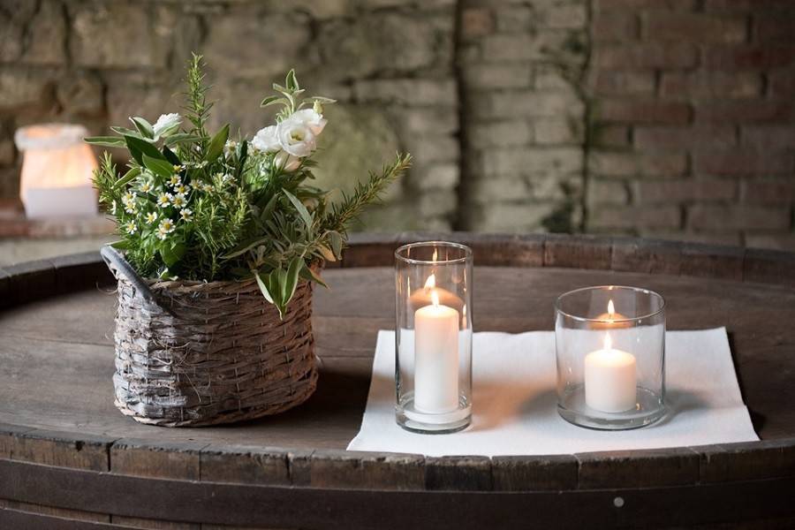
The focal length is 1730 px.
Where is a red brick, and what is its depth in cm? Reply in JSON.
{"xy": [695, 27], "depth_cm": 392.4}
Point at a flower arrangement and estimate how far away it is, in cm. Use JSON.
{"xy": [231, 195], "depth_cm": 196.2}
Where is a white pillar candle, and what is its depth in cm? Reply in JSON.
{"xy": [435, 358], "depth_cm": 200.5}
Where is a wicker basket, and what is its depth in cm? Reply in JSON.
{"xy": [210, 352], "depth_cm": 198.3}
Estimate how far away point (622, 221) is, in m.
4.084
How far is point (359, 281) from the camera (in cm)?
261.9
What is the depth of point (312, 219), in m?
1.983
